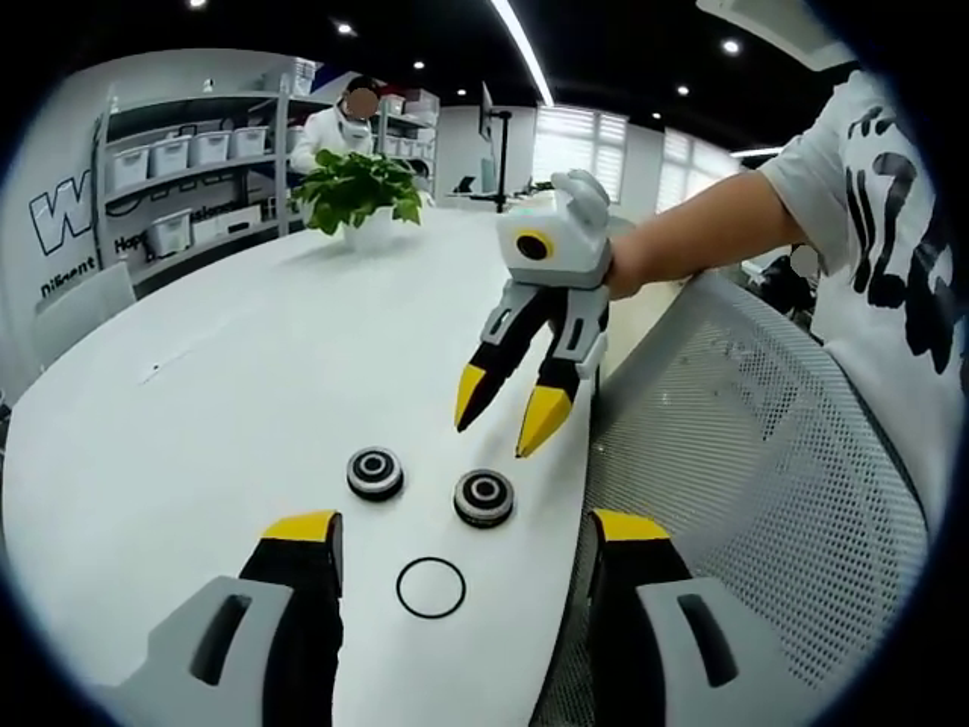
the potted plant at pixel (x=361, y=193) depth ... 69.2 cm
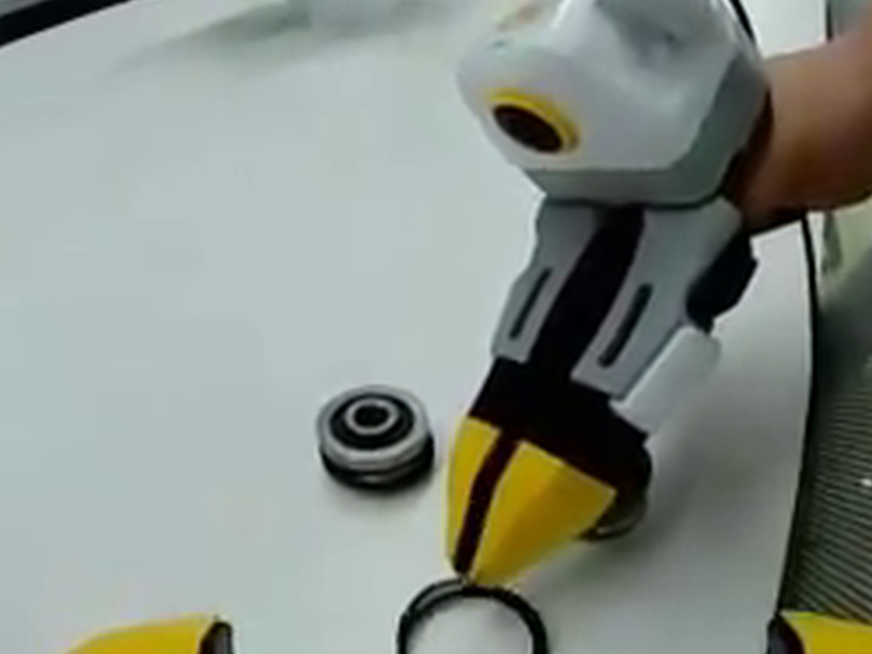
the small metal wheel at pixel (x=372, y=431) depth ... 25.9 cm
